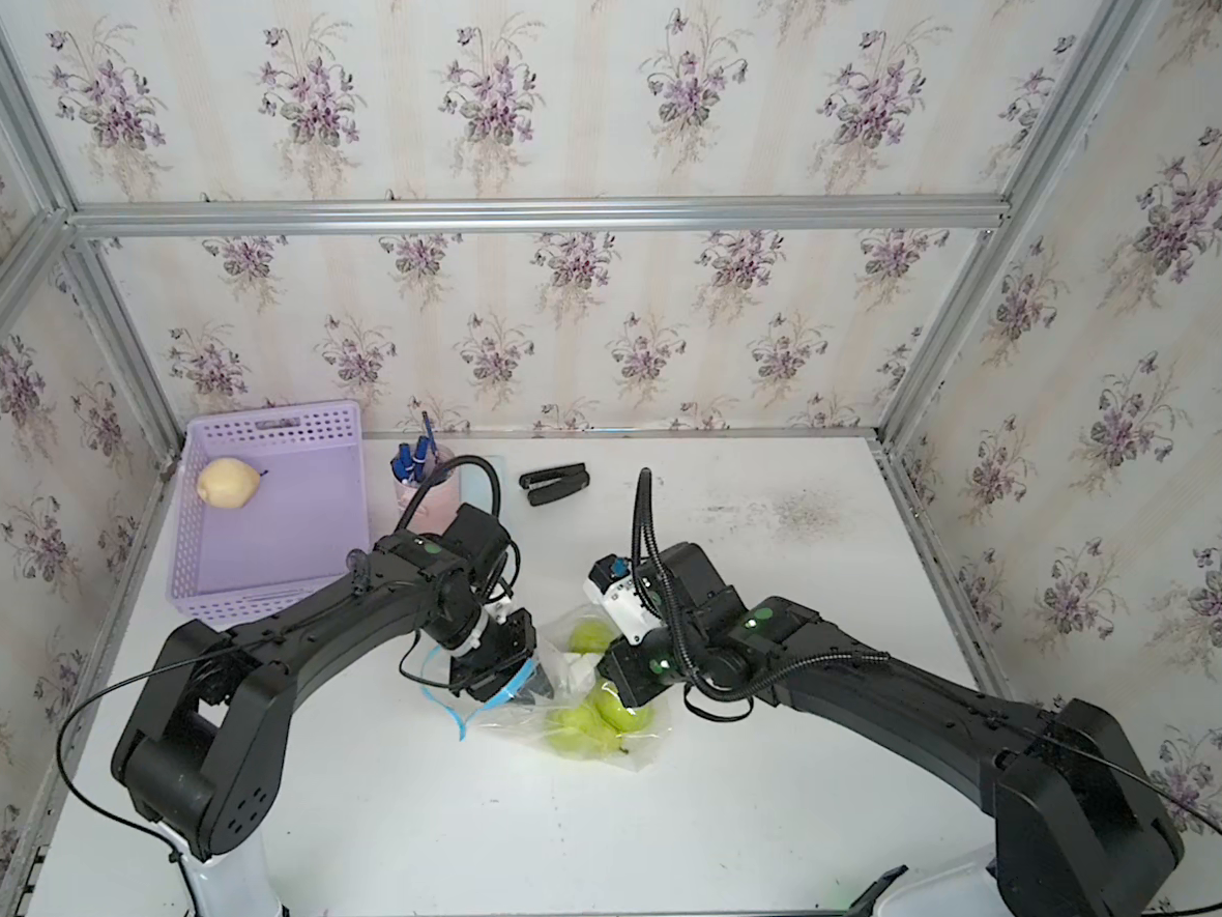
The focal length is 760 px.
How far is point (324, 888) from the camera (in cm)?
86.4
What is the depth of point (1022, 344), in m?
0.992
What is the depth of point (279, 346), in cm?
113.5
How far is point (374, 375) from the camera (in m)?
1.183
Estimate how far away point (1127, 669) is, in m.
0.844
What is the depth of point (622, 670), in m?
0.753
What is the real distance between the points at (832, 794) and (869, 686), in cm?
40.2
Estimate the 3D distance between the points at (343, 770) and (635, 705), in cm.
50.8
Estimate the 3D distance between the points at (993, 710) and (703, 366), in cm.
78.2
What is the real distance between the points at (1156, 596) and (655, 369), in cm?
67.6
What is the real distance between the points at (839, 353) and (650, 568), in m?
0.675
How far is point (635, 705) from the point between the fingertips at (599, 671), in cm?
11.3
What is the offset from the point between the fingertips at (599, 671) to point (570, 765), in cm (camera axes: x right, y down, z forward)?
-3.2, 10.9, 1.1
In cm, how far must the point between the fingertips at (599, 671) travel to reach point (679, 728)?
14.4
